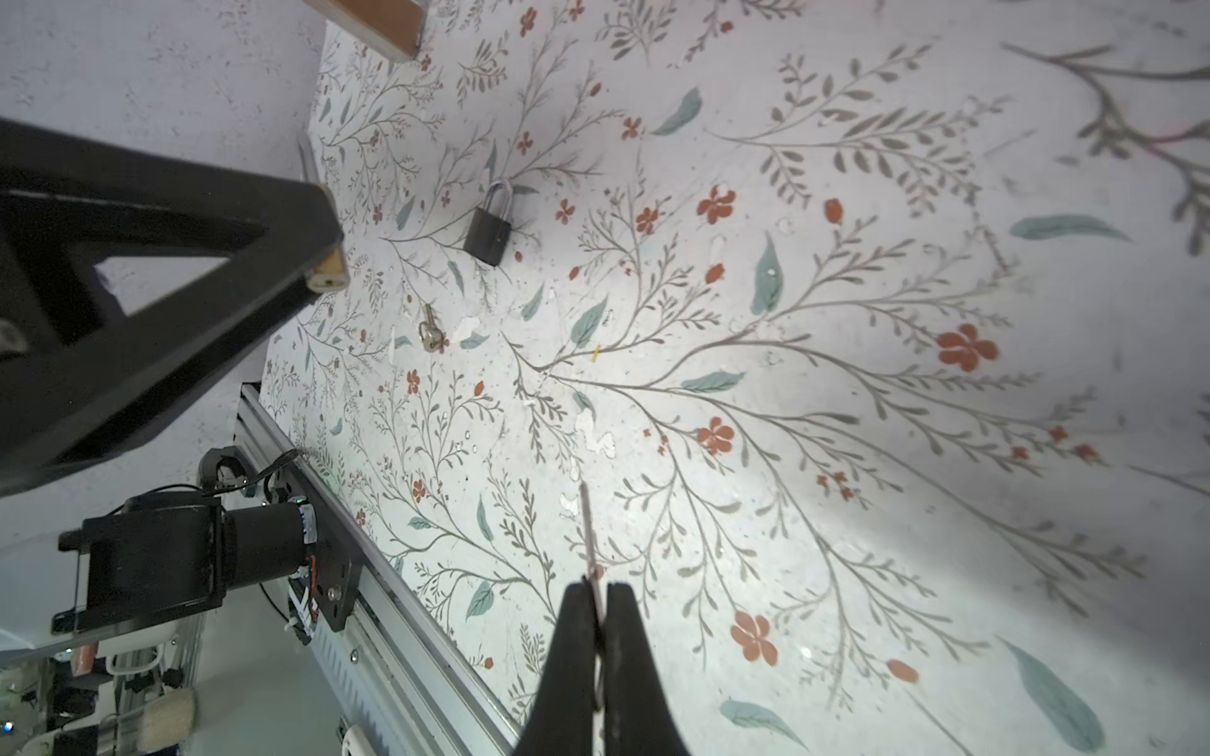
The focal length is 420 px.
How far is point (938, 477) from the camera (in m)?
0.136
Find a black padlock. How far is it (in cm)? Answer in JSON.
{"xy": [489, 229], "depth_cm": 26.9}
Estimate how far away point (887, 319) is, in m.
0.148
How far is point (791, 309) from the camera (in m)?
0.167
